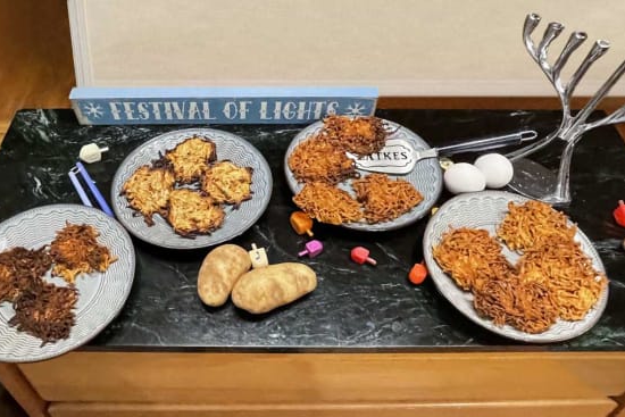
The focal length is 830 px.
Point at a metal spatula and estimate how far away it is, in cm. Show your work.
Pixel: (410, 156)
Endpoints: (356, 163), (535, 135)
Size in pixels = √((535 − 356)² + (163 − 135)²) = 181 px
Actual size ≈ 26.1 cm
Distance = focal length × actual size / size in pixels = 830 × 26.1 / 181 = 119.7 cm
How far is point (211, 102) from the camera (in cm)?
121.4
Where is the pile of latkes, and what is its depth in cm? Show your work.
Pixel: (533, 274)
Endpoints: (435, 247), (603, 288)
Size in pixels = √((603 − 435)² + (288 − 247)²) = 173 px
Actual size ≈ 22.4 cm
Distance = focal length × actual size / size in pixels = 830 × 22.4 / 173 = 107.5 cm
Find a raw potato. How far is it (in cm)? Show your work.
Pixel: (273, 286)
Endpoints: (232, 298), (314, 274)
Size in pixels = √((314 − 232)² + (298 − 274)²) = 85 px
Actual size ≈ 10.6 cm
Distance = focal length × actual size / size in pixels = 830 × 10.6 / 85 = 103.5 cm
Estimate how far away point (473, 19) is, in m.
1.455
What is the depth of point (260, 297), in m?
1.020
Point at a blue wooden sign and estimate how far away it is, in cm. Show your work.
Pixel: (217, 103)
Endpoints: (72, 106), (376, 101)
Size in pixels = √((376 − 72)² + (106 − 101)²) = 304 px
Actual size ≈ 44.8 cm
Distance = focal length × actual size / size in pixels = 830 × 44.8 / 304 = 122.3 cm
